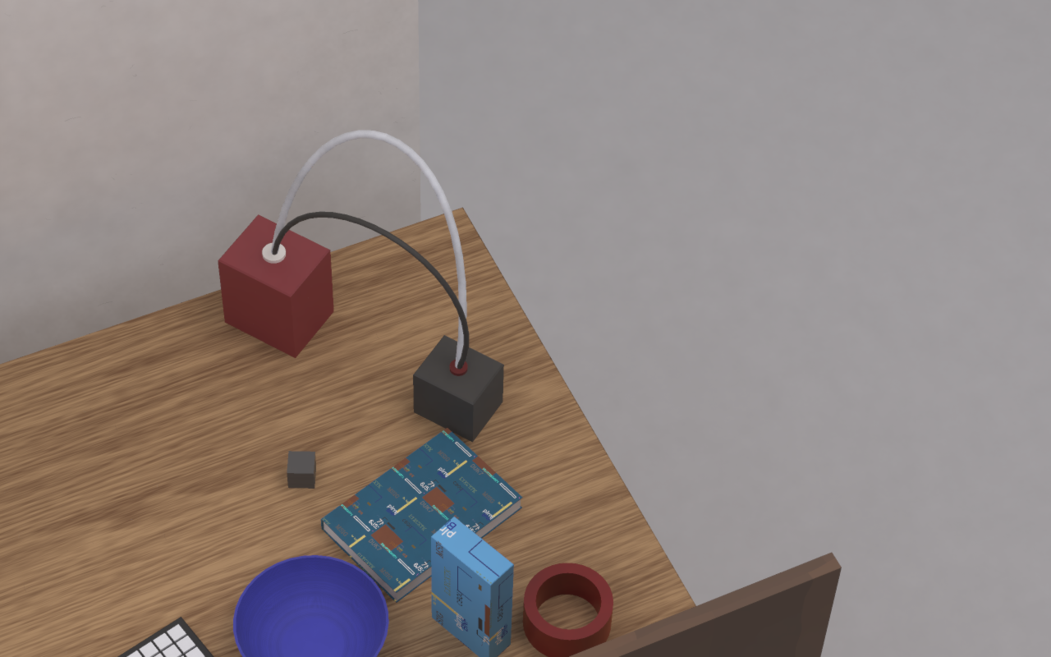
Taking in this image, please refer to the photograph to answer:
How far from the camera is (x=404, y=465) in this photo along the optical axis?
10.024 ft

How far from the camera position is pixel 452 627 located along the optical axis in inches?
115.15

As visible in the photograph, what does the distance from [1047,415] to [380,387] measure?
126.8 cm

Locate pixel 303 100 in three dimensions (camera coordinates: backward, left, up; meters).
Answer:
(-3.299, 0.291, 0.299)

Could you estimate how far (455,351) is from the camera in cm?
308.8

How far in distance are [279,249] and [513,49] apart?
1.36 meters

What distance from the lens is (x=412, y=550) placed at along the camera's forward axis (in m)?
2.98

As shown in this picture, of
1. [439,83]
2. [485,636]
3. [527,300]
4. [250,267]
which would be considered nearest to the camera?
[485,636]

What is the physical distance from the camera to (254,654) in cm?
289.1

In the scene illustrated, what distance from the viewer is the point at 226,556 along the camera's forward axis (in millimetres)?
2998

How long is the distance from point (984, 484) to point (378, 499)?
1.21m

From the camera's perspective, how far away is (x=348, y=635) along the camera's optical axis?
2.93 metres

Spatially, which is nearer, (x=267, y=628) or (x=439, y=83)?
(x=267, y=628)

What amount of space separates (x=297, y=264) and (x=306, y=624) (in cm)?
45.6

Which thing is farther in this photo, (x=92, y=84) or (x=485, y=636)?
(x=92, y=84)

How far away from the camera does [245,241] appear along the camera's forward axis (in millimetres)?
3125

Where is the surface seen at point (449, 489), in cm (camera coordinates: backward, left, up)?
(-303.5, 9.2, -19.4)
